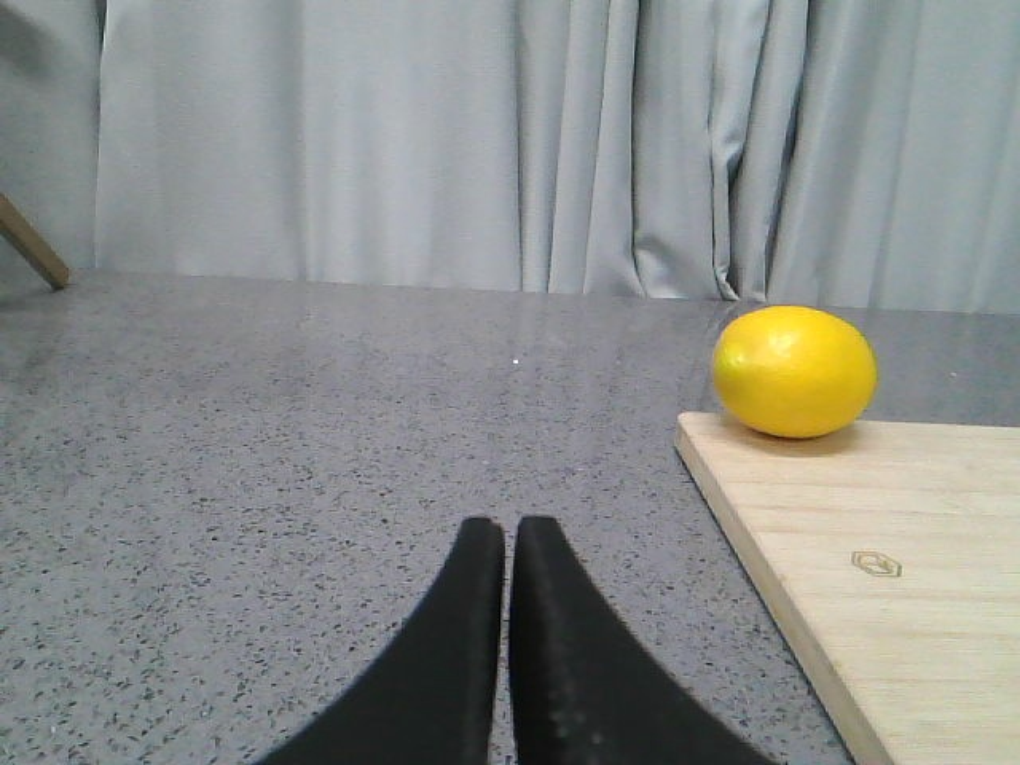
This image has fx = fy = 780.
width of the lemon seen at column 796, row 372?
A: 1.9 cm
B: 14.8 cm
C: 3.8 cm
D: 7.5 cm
D: 7.5 cm
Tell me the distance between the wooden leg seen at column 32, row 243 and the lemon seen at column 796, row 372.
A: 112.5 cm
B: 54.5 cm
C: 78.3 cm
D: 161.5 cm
B: 54.5 cm
